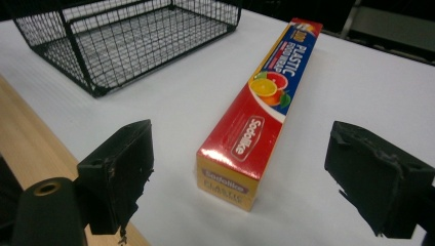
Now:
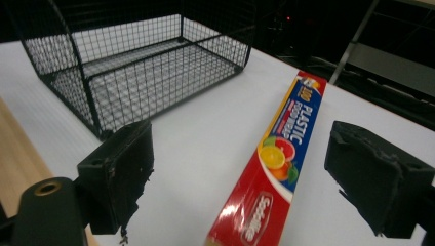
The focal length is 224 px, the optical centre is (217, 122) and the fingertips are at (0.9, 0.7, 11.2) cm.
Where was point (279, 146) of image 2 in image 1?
[271, 78]
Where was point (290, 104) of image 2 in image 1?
[283, 44]
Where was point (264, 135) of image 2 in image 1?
[255, 71]
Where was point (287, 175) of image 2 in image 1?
[279, 101]
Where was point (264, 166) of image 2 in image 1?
[254, 94]
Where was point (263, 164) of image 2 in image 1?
[253, 93]
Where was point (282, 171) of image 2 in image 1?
[274, 98]
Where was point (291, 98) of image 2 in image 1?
[284, 40]
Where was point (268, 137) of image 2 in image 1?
[259, 72]
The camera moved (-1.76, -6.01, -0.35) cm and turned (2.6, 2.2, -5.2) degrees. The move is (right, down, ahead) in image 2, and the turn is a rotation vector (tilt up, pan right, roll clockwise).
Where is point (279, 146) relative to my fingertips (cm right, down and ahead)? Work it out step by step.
In image 1: (271, 78)
Lens distortion: small
With the camera's turn undone = (271, 78) rotated by (-2.6, -2.2, 5.2) degrees = (265, 93)
Disparity in y = 93 - 146 = -53 px
Pixels from centre = 93 - 122 = -29 px
Depth = (focal length * move down - pixels from centre * move ahead) / disparity = (224 * (-6.01) - (-29) * (-0.35)) / (-53) = (-1346.24 - 10.15) / (-53) = -1356.39 / (-53) = 25.6 cm
Right of the camera = (x - centre x) * depth / focal length = (279 - 217) * 25.6 / 224 = 7.1 cm
Down from the camera = (y - centre y) * depth / focal length = (146 - 122) * 25.6 / 224 = 2.7 cm
Offset = (right, down, depth) - fingertips = (7.1, 2.7, 25.6) - (0.9, 0.7, 11.2) = (6.2, 2.0, 14.4) cm
Would closing now pinch that exact spot? no
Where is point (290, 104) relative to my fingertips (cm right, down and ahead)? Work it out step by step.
In image 1: (283, 44)
Lens distortion: small
With the camera's turn undone = (283, 44) rotated by (-2.6, -2.2, 5.2) degrees = (279, 62)
Disparity in y = 62 - 104 = -42 px
Pixels from centre = 62 - 122 = -60 px
Depth = (focal length * move down - pixels from centre * move ahead) / disparity = (224 * (-6.01) - (-60) * (-0.35)) / (-42) = (-1346.24 - 21) / (-42) = -1367.24 / (-42) = 32.6 cm
Right of the camera ~ 10.8 cm
Down from the camera ~ -2.7 cm
Offset = (right, down, depth) - fingertips = (10.8, -2.7, 32.6) - (0.9, 0.7, 11.2) = (9.9, -3.4, 21.4) cm
Would closing now pinch that exact spot? no
